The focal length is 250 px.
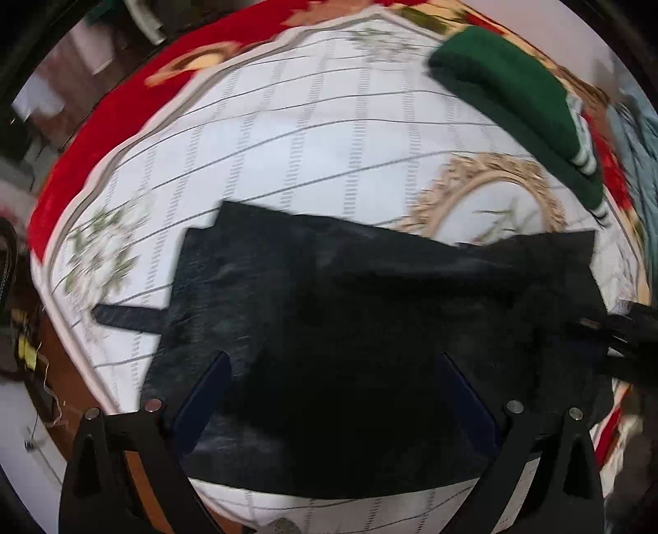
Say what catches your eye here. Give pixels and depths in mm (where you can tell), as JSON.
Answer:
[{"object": "folded green garment", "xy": [522, 98]}, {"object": "white patterned bedspread", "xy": [287, 135], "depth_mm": 194}, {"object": "black garment", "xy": [349, 328], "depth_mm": 158}]

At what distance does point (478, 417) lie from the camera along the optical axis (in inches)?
2.51

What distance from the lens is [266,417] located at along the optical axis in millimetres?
139

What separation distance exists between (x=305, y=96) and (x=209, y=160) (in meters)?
0.117

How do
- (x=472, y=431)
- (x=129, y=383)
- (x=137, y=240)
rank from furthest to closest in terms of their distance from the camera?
(x=137, y=240) → (x=129, y=383) → (x=472, y=431)

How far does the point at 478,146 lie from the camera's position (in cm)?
19.8

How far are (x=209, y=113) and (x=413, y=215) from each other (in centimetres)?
23.0

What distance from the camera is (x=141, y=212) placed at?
17.7 cm

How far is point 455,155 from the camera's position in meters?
0.193

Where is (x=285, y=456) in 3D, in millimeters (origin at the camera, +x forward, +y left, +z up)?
(130, 29, -115)

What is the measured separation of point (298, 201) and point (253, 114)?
0.118 m

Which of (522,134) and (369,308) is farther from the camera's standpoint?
(522,134)

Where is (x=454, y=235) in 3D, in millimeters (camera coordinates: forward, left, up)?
(180, -97, 33)

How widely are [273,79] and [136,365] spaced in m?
0.316

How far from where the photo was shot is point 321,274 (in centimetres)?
16.7

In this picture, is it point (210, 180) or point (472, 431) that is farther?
point (210, 180)

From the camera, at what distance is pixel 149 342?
0.156 m

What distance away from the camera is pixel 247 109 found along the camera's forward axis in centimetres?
20.3
